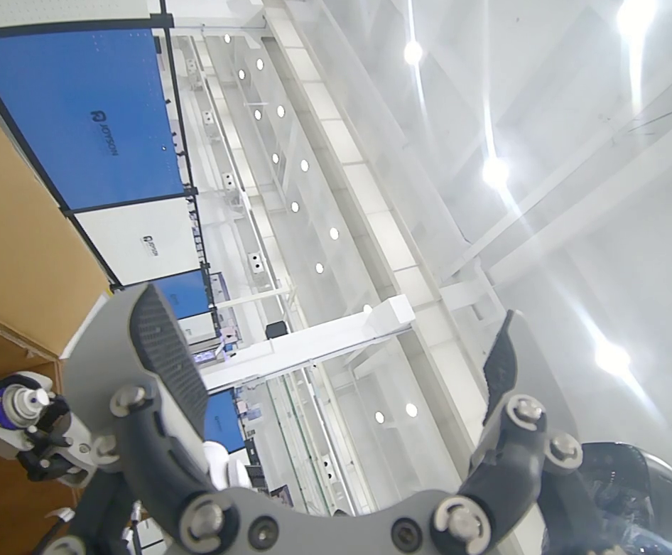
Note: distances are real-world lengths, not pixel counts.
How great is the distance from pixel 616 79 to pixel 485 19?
65.99 inches

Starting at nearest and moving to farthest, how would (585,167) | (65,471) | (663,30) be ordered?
1. (65,471)
2. (663,30)
3. (585,167)

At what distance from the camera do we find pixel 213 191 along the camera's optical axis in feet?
22.551

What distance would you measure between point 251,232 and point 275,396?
3.579 m

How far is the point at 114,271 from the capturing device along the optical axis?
3.466 m

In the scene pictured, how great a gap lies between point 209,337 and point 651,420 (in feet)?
19.885

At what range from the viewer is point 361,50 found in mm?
5768

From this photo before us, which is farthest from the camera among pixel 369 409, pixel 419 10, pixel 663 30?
pixel 369 409

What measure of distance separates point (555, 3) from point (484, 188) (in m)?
2.005

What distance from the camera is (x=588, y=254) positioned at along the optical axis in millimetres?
3611

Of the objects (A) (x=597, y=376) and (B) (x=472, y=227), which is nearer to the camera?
(A) (x=597, y=376)

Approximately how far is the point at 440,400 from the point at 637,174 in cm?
376.9

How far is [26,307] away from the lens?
0.336 metres

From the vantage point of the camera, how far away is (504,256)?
4546 millimetres

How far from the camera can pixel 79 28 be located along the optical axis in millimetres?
1717

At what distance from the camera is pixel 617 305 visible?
11.346ft

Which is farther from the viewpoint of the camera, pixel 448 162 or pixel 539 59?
pixel 448 162

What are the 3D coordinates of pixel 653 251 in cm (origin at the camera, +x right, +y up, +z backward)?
(300.0, 25.3, -309.6)

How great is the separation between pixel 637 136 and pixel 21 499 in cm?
444.5

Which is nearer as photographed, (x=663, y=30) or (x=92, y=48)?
(x=92, y=48)

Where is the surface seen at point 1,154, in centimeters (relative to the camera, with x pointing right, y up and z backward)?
(-26.6, 9.8, -25.6)

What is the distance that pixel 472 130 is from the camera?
445.2cm

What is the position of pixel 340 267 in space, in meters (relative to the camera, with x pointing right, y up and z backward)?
(0.096, 0.186, -6.550)
